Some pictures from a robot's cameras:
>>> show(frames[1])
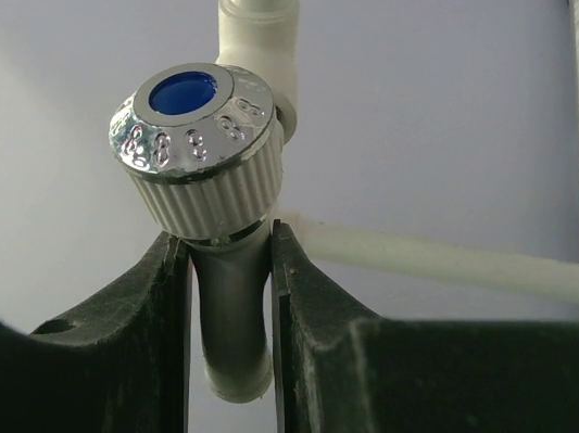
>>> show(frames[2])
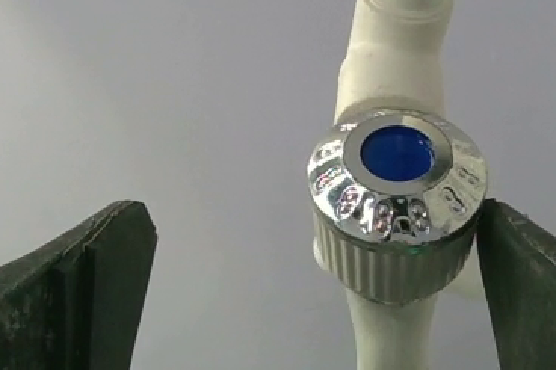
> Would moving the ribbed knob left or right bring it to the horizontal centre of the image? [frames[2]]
Left.
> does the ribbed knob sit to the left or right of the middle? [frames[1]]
Left.
